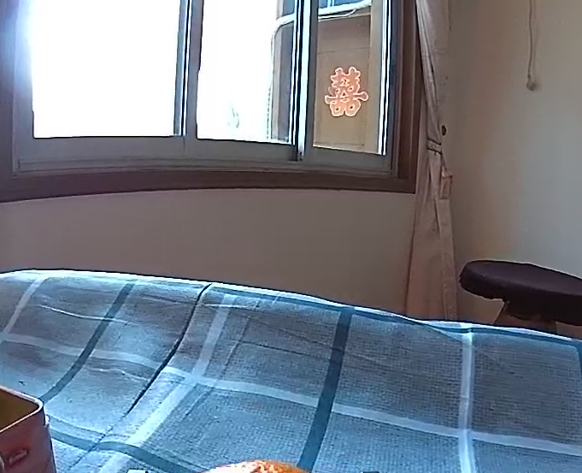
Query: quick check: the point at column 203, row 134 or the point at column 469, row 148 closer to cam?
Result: the point at column 203, row 134
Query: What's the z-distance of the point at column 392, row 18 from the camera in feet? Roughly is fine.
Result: 7 ft
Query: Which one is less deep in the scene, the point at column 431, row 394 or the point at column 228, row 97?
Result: the point at column 431, row 394
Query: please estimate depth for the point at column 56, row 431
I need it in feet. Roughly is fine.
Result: 1 ft
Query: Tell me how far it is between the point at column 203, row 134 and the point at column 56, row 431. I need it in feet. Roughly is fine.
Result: 5 ft
